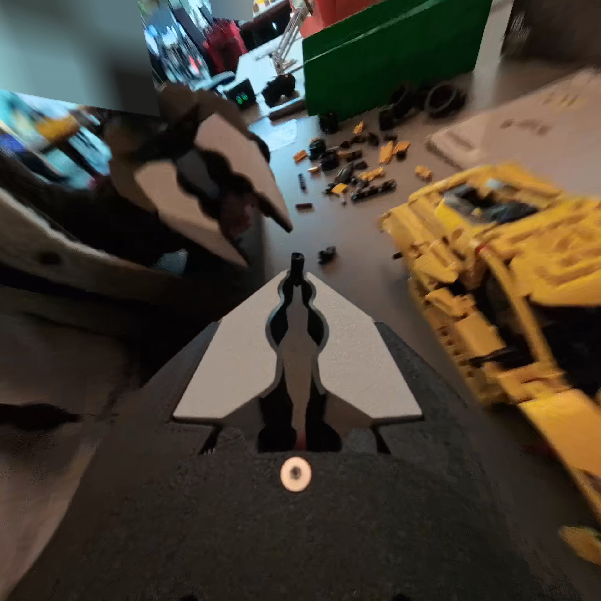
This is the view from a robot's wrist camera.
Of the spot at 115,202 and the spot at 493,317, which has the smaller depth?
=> The spot at 493,317
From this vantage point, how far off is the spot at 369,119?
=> 445 millimetres
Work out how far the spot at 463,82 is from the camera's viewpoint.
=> 409 millimetres
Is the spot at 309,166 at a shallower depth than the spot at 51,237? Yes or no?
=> No
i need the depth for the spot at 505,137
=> 292 millimetres
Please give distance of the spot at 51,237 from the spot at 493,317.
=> 320 millimetres
